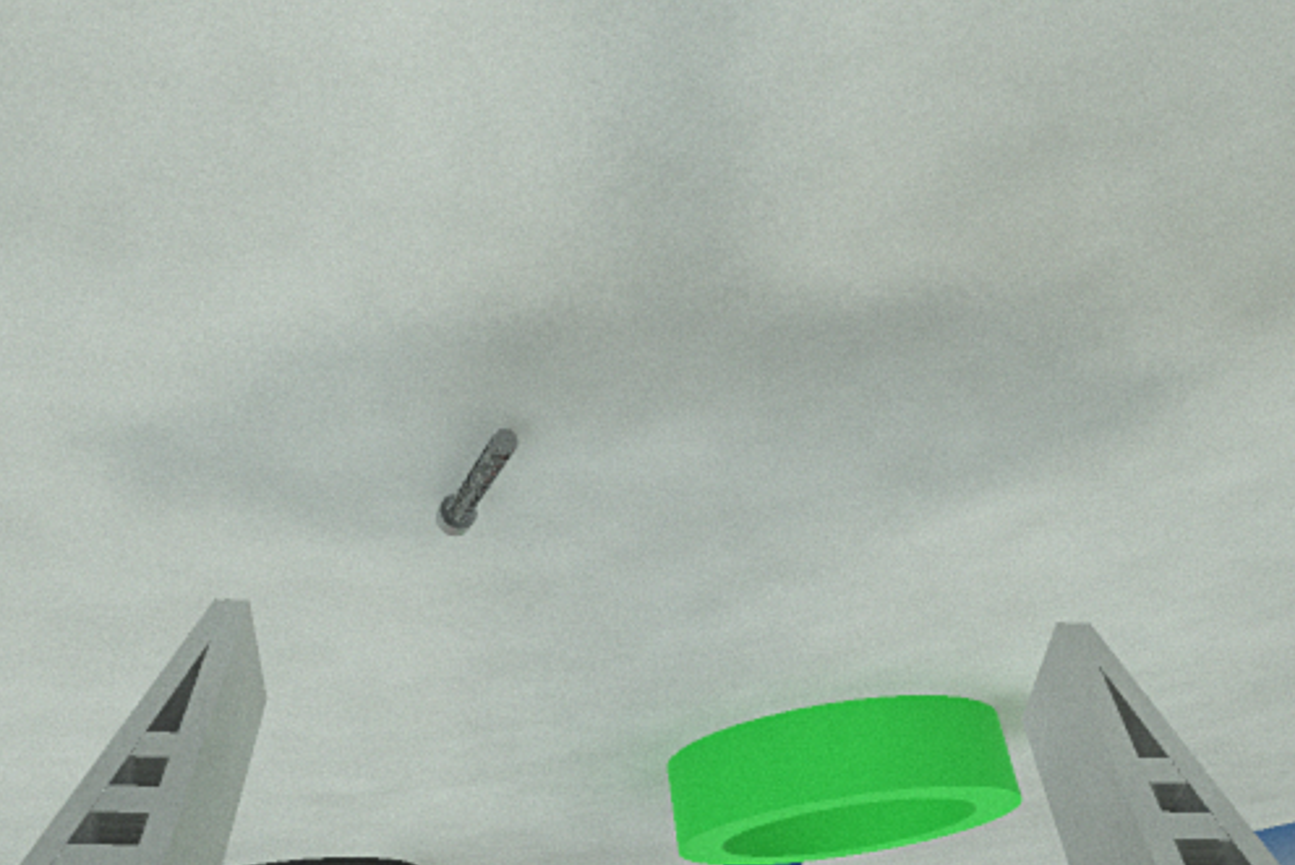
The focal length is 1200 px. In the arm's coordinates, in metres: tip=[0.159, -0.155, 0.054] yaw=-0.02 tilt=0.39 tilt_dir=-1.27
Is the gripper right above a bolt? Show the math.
Bolt: pixel (466, 497)
Where the gripper would land: (609, 357)
Offset right in the picture ≈ -0.021 m
Offset up in the picture ≈ -0.031 m
Picture right, in the arm's axes = (cos(yaw), sin(yaw)) = (cos(-0.02), sin(-0.02)) = (1.000, -0.020)
Picture up, in the arm's axes = (-sin(yaw), cos(yaw)) = (0.020, 1.000)
Move = offset right * picture right + offset up * picture up = -0.021 * (1.000, -0.020) + (-0.031) * (0.020, 1.000) = (-0.022, -0.031) m
Goal = tip + move = (0.159, -0.155) + (-0.022, -0.031) = (0.137, -0.186) m
Length of the move = sqrt((-0.022)^2 + (-0.031)^2) = 0.038 m
Lined up (within 0.02 m)? 0.038 >= 0.02, so no
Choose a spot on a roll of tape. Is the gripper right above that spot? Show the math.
Roll of tape: pixel (842, 772)
Where the gripper would land: (609, 357)
Offset right in the picture ≈ 0.068 m
Offset up in the picture ≈ -0.192 m
Picture right, in the arm's axes = (cos(yaw), sin(yaw)) = (cos(-0.02), sin(-0.02)) = (1.000, -0.020)
Picture up, in the arm's axes = (-sin(yaw), cos(yaw)) = (0.020, 1.000)
Move = offset right * picture right + offset up * picture up = 0.068 * (1.000, -0.020) + (-0.192) * (0.020, 1.000) = (0.064, -0.193) m
Goal = tip + move = (0.159, -0.155) + (0.064, -0.193) = (0.223, -0.348) m
Length of the move = sqrt(0.064^2 + (-0.193)^2) = 0.203 m
Lined up (within 0.02 m)? 0.203 >= 0.02, so no
